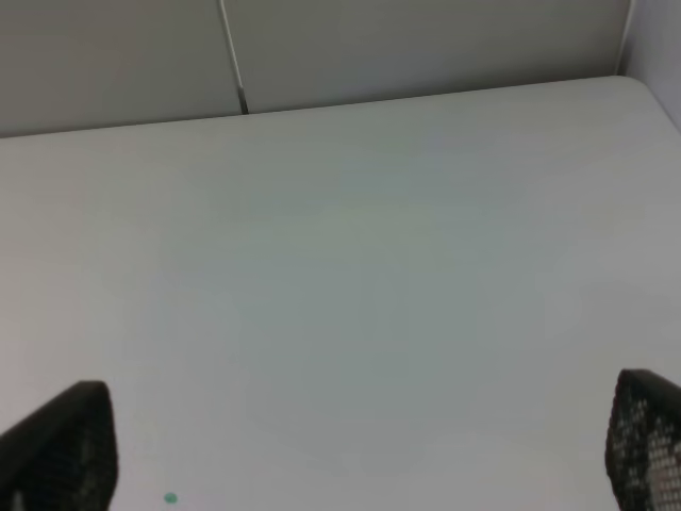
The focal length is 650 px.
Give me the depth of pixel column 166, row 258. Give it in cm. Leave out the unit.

53.5

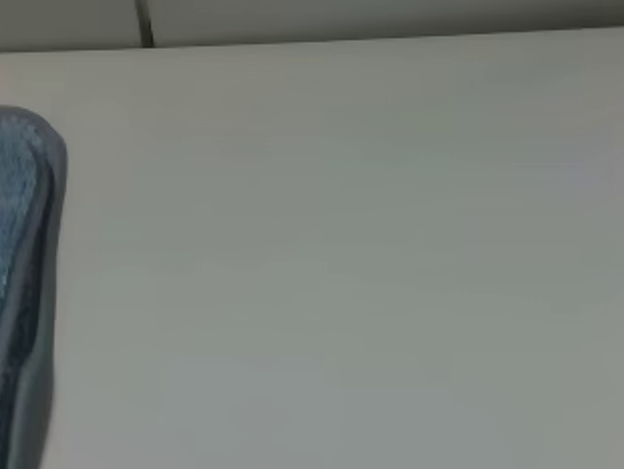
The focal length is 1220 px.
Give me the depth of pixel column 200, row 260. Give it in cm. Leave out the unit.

55.1

